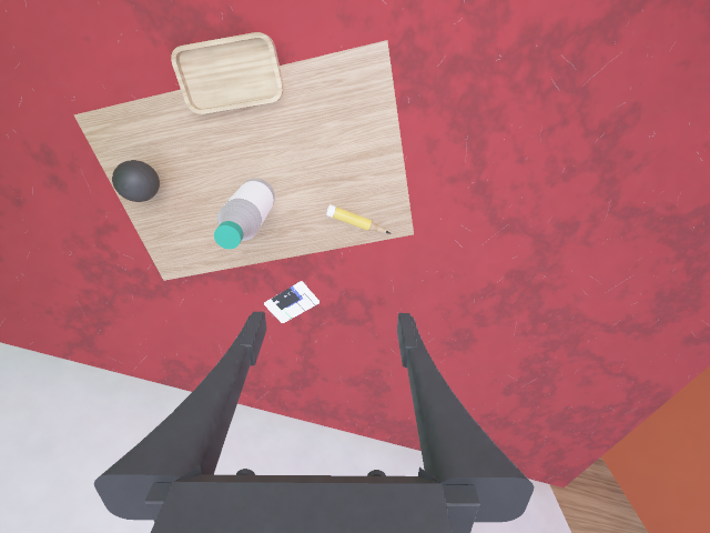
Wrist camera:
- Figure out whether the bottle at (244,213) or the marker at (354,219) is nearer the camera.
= bottle
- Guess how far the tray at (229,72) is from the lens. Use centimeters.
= 46.1
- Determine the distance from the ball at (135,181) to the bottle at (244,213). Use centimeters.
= 17.1
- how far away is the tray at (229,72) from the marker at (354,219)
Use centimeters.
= 25.0
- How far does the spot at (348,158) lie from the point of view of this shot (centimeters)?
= 51.6
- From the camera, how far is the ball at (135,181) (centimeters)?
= 48.0
